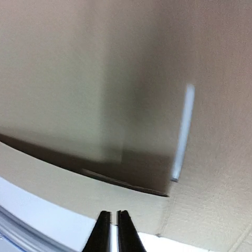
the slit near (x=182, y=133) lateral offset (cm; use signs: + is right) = 4.0
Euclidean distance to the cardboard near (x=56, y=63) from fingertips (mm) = 106
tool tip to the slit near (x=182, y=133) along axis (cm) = 2.8
